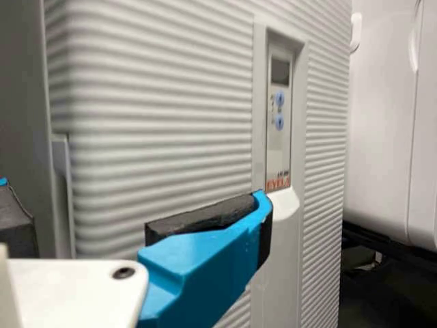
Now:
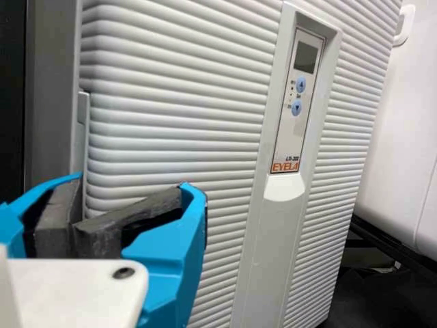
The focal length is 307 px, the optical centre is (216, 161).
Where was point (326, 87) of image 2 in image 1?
[302, 99]
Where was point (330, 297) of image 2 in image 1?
[337, 309]
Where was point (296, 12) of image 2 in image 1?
[267, 28]
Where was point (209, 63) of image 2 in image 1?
[192, 87]
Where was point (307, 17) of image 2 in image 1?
[277, 32]
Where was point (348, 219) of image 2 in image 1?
[340, 224]
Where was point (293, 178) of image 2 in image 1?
[286, 193]
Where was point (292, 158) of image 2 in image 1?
[283, 173]
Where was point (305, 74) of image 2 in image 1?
[282, 88]
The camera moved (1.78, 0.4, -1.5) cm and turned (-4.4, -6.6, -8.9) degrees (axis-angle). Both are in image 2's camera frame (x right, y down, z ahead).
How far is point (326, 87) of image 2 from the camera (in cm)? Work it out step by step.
Match in image 1: (302, 99)
Lens distortion: small
With the camera's turn undone = (302, 99) rotated by (4.4, 6.6, 8.9) degrees = (355, 89)
Parallax in x = 355 − 326 = 29 px
Pixels from centre = 355 − 216 = 139 px
Depth = (focal length × move right − pixels from centre × move ahead) / parallax = (307 × 1.78 − 139 × (-1.5)) / 29 = (546.46 − (-208.5)) / 29 = 754.96 / 29 = 26.0 cm
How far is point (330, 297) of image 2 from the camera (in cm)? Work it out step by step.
Match in image 1: (337, 309)
Lens distortion: small
With the camera's turn undone = (337, 309) rotated by (4.4, 6.6, 8.9) degrees = (351, 307)
Parallax in x = 351 − 330 = 21 px
Pixels from centre = 351 − 216 = 135 px
Depth = (focal length × move right − pixels from centre × move ahead) / parallax = (307 × 1.78 − 135 × (-1.5)) / 21 = (546.46 − (-202.5)) / 21 = 748.96 / 21 = 35.7 cm
